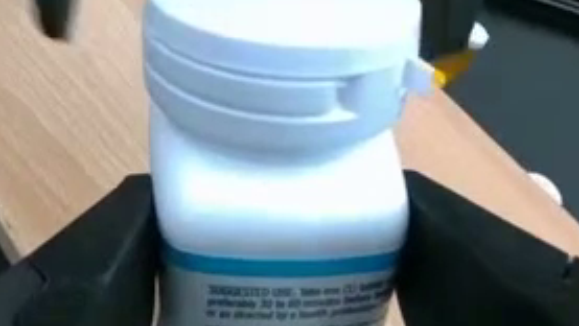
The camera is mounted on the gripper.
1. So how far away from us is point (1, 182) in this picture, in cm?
20.1 cm
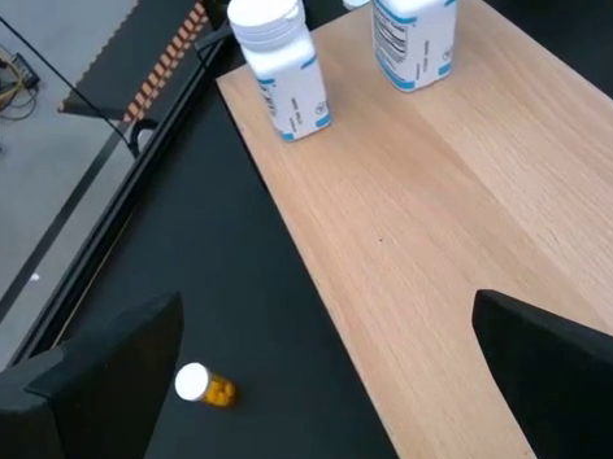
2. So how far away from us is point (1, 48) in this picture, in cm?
241.1 cm
